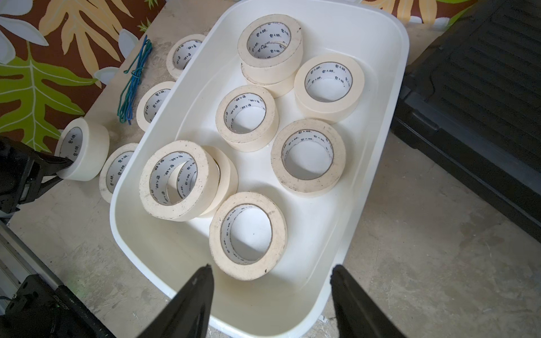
In end-effector coordinates, the vertical delta from the gripper's pointing axis to the white cores near (322, 70) is 8.2 cm up.
Along the gripper's pointing direction, the white cores near (322, 70) lie ahead of the fingertips by 33.7 cm.
Centering the tool tip on the white cores near (322, 70) calls for a sideways translation of 9.8 cm right.
